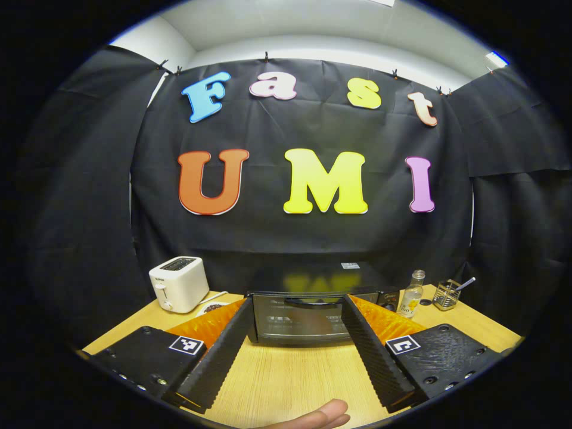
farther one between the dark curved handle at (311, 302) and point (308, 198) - Point (308, 198).
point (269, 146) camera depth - 28.5 inches.
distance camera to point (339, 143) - 28.6 inches.
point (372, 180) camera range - 27.7 inches.
